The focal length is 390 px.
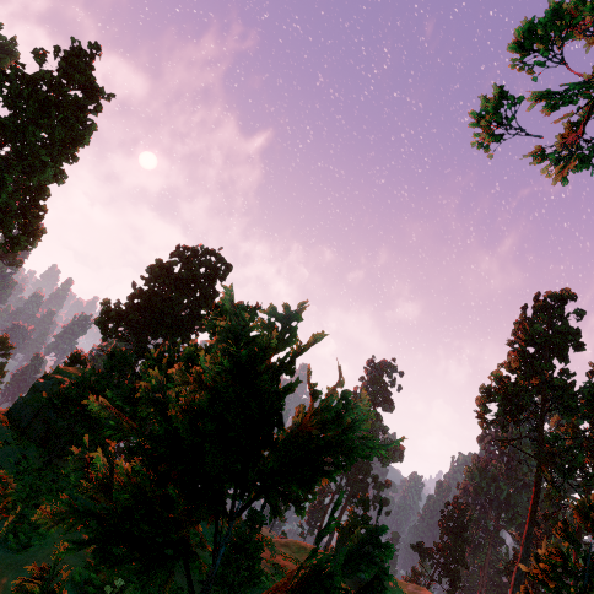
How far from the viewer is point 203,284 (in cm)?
4195

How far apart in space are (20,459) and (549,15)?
28651 millimetres

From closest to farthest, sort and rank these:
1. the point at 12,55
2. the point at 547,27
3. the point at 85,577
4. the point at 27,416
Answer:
the point at 85,577 → the point at 547,27 → the point at 27,416 → the point at 12,55

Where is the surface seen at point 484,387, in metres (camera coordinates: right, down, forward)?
(17.71, 8.57, 35.38)

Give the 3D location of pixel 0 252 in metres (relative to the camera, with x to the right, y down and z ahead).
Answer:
(-57.01, -8.40, 81.39)

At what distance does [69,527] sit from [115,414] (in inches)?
20.6

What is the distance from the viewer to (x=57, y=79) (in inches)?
1464

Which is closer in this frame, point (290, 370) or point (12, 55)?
point (290, 370)

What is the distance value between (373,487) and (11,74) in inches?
2948

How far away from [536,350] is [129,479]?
4274 cm

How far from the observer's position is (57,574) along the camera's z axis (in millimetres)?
2236

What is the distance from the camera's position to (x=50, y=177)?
115ft

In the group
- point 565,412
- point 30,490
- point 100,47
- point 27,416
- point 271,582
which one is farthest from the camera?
point 100,47

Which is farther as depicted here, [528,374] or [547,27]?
[528,374]

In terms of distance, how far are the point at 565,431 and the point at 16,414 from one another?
51.5 metres

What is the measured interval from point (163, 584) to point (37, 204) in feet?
138

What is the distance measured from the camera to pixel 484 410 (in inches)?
1363

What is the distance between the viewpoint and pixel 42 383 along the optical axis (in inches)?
875

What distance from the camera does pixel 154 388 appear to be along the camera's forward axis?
194cm

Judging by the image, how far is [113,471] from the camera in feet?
6.60

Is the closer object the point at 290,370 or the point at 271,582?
the point at 290,370

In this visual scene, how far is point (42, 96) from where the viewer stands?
3552 cm

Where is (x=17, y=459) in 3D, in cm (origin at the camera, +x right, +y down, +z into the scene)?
(-1191, 707, 1774)
